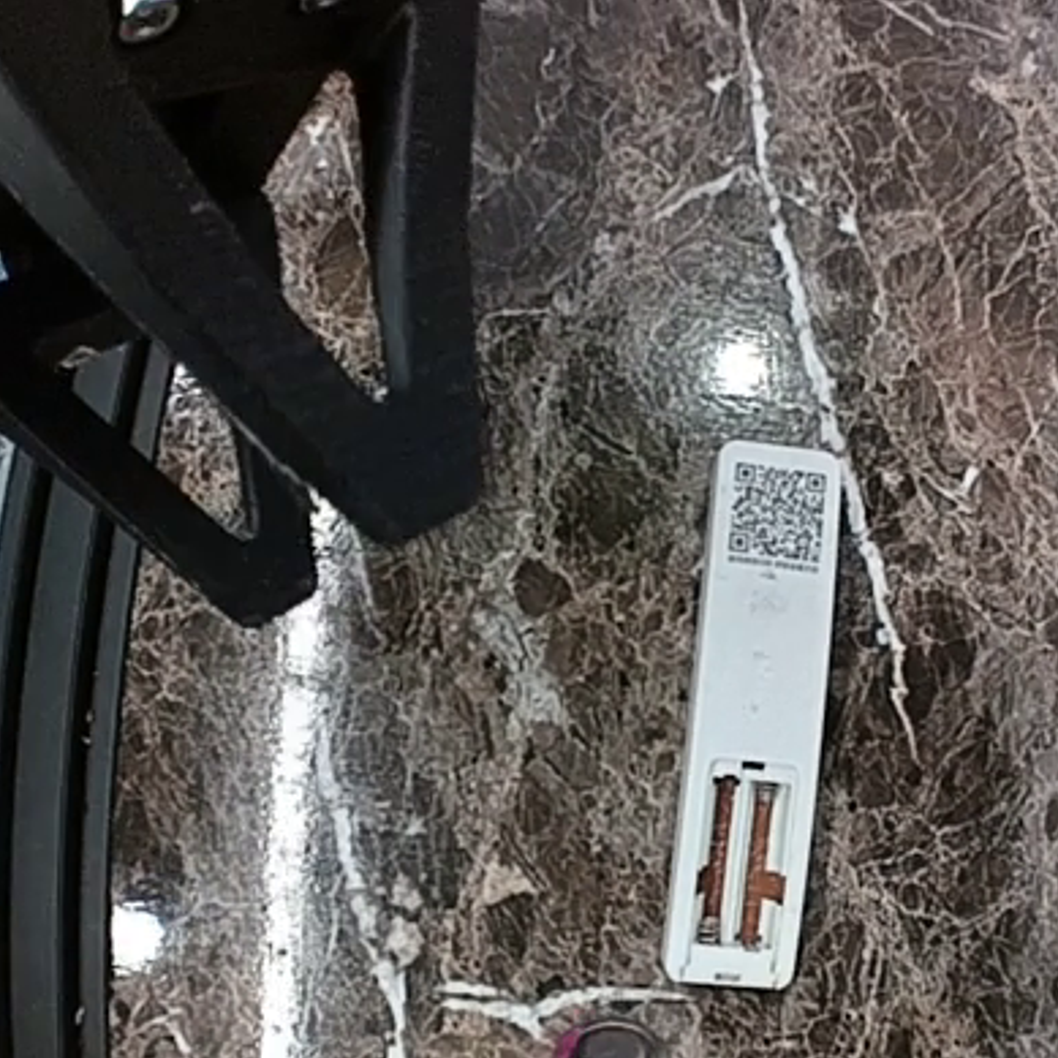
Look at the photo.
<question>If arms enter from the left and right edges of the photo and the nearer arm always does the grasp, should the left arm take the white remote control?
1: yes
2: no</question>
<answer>2: no</answer>
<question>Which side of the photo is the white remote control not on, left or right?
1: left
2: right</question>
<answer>1: left</answer>
